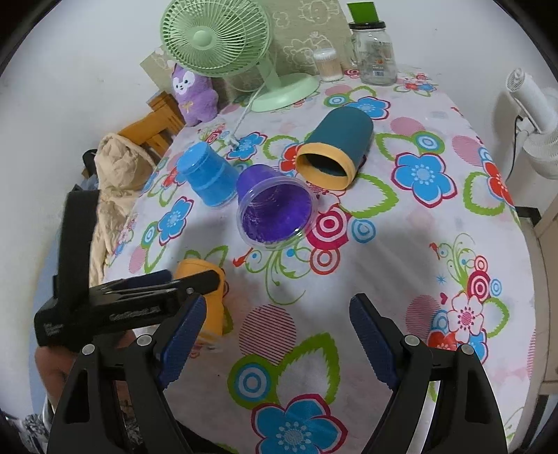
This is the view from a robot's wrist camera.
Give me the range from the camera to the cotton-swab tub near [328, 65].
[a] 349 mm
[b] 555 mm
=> a
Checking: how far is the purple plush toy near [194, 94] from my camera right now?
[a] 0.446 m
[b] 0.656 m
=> a
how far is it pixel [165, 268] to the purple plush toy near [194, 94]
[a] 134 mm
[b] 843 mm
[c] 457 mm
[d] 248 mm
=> c
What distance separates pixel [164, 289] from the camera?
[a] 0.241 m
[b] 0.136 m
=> b
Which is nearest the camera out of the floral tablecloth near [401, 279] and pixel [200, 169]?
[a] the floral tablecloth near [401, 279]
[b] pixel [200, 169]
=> a
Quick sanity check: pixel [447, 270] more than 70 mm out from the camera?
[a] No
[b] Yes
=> b
